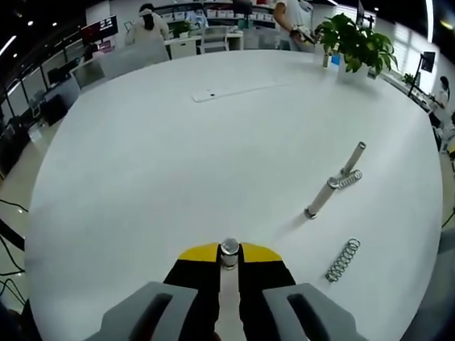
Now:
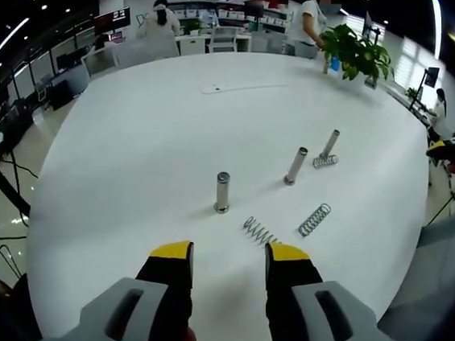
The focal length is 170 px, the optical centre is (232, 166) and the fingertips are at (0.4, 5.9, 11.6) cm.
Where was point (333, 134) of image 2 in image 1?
[358, 148]
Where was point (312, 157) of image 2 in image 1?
[334, 177]
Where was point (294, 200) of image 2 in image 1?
[319, 237]
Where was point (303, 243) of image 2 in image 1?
[329, 290]
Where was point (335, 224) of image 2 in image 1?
[364, 260]
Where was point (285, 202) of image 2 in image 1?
[310, 240]
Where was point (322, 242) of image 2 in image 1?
[351, 284]
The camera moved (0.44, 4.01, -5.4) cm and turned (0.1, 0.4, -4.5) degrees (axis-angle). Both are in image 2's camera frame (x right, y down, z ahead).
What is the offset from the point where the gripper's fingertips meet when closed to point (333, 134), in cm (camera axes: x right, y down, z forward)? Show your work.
Match in image 1: (358, 148)
Lens distortion: too large to triangulate
Depth ≈ 23.0 cm
Right of the camera ≈ 15.9 cm
Down from the camera ≈ -5.0 cm
From the fingertips = (right, down, depth) - fingertips = (15.9, -5.0, 23.0) - (0.4, 5.9, 11.6) = (15.5, -10.9, 11.4) cm
Would the fingertips close on that exact spot? no
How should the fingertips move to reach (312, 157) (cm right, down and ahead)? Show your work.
Match in image 1: (334, 177)
Lens distortion: too large to triangulate
Depth ≈ 26.8 cm
Right of the camera ≈ 13.7 cm
Down from the camera ≈ -1.6 cm
From the fingertips = (right, down, depth) - fingertips = (13.7, -1.6, 26.8) - (0.4, 5.9, 11.6) = (13.3, -7.5, 15.2) cm
Would the fingertips close on that exact spot? no
